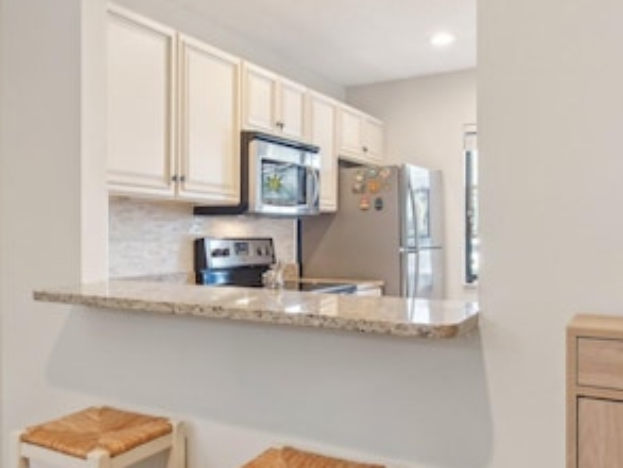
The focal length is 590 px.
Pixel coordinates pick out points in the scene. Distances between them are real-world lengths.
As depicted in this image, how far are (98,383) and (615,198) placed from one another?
1.62 metres

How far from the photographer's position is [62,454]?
1544mm

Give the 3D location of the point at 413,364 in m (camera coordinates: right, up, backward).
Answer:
(0.24, -0.33, -1.53)

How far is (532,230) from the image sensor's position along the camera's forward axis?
4.70 feet

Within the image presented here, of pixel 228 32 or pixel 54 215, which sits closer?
pixel 54 215

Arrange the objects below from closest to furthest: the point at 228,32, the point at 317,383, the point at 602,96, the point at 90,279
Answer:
the point at 602,96
the point at 317,383
the point at 90,279
the point at 228,32

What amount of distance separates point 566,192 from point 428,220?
3141mm

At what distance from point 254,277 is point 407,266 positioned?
1.08 m

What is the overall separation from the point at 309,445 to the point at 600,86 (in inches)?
44.3

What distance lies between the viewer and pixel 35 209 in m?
2.13

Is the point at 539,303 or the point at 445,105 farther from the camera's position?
the point at 445,105

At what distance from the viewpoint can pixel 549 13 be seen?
142 centimetres

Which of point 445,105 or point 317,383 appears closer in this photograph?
point 317,383

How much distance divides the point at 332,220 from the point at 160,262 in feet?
5.27

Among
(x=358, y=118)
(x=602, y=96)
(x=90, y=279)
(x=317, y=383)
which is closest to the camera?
(x=602, y=96)

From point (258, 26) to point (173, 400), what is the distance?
2496mm

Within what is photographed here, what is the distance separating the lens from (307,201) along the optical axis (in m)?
3.65

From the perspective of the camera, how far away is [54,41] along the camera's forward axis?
2.09m

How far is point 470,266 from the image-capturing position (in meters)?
4.85

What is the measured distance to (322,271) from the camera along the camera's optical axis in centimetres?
435

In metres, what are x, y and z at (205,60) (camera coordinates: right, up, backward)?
(-0.53, 0.84, -2.82)

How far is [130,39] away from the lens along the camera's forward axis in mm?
2345

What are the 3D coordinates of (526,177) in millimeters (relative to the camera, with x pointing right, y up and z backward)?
(475, 127, -1439)
